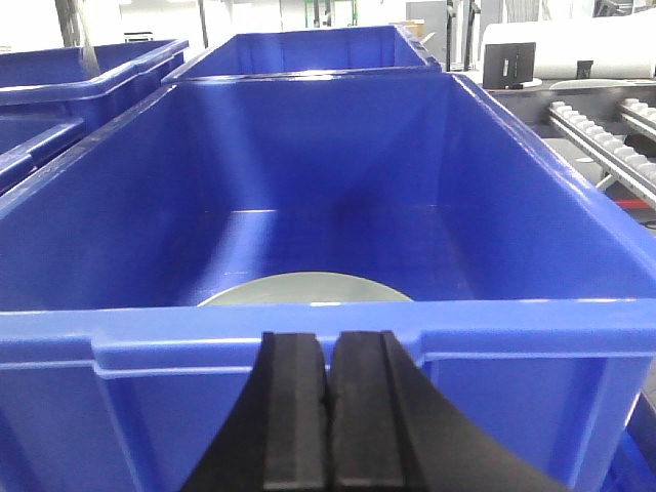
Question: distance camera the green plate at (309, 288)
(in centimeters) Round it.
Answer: 46 centimeters, roughly.

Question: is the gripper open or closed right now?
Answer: The gripper's fingers are closed together.

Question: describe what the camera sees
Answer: A dark gripper points toward a big blue bin with a pale round object inside, with more blue bins to the left and behind and a rack of rollers on the right.

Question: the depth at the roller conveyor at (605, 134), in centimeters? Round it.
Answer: 88 centimeters or so.

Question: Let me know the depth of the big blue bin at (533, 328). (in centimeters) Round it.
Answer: It's about 19 centimeters away.

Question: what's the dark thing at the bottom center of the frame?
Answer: the robot's gripper fingers

